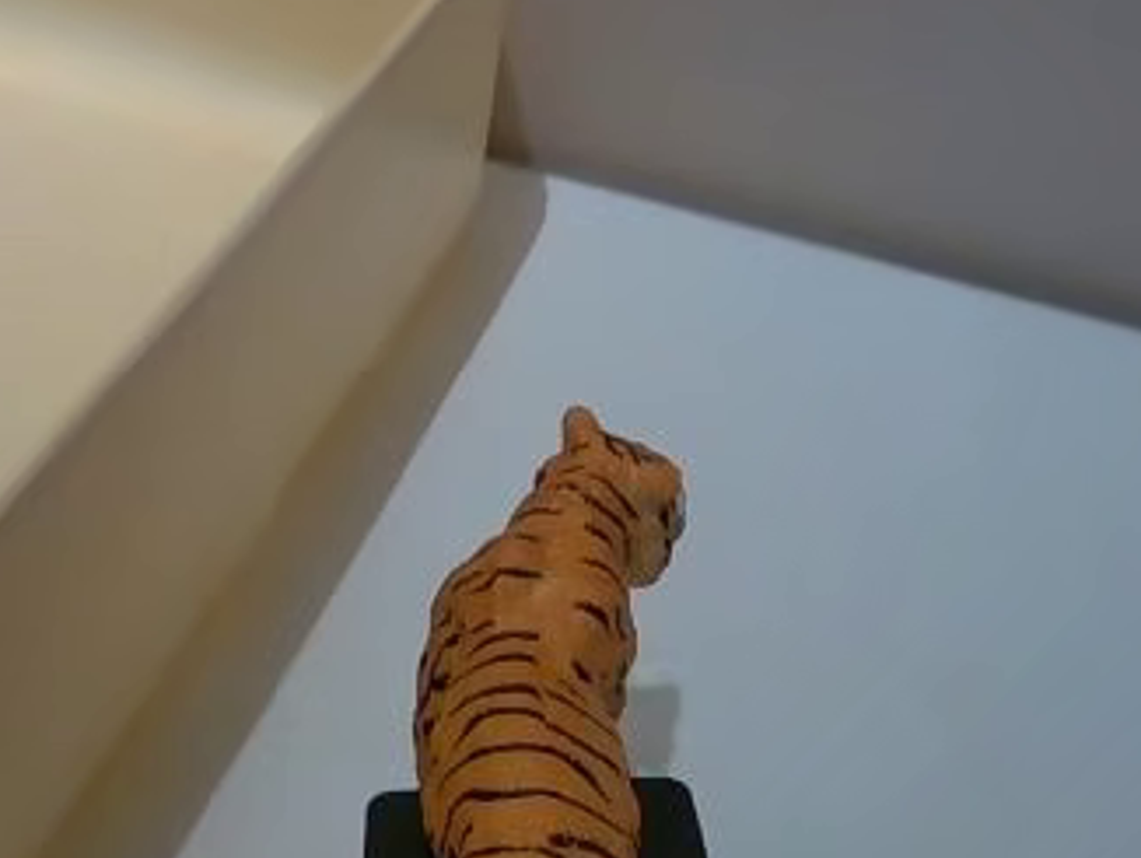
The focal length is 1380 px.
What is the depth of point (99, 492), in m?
0.17
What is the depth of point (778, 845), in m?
0.22
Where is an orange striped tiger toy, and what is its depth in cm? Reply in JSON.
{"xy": [533, 754], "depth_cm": 15.4}
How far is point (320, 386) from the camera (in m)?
0.25
